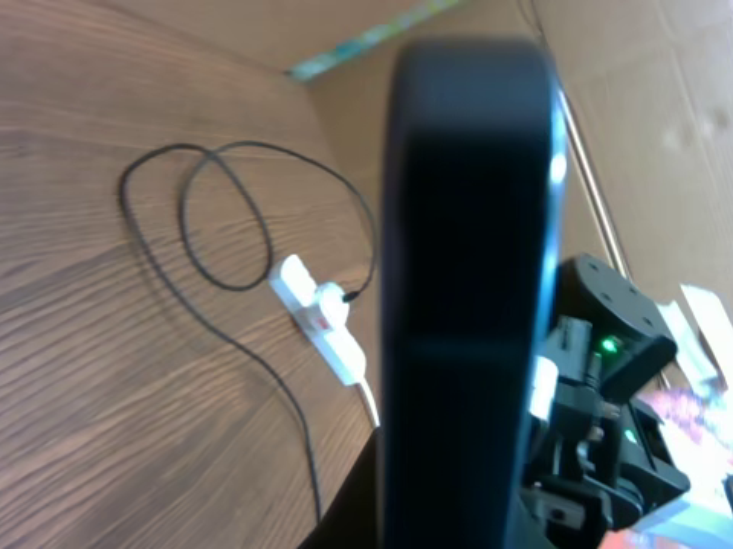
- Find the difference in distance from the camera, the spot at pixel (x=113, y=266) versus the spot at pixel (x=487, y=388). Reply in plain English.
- Around 38.9 cm deeper.
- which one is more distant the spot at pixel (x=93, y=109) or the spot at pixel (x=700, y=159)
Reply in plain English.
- It's the spot at pixel (x=700, y=159).
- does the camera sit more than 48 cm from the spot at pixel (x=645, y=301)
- no
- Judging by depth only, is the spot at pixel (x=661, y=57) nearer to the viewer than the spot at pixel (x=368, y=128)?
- yes
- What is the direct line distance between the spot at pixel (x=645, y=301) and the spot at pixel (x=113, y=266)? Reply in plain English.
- Just about 40.5 cm.
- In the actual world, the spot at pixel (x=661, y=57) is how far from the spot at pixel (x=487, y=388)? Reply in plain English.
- I'd say 96.3 cm.
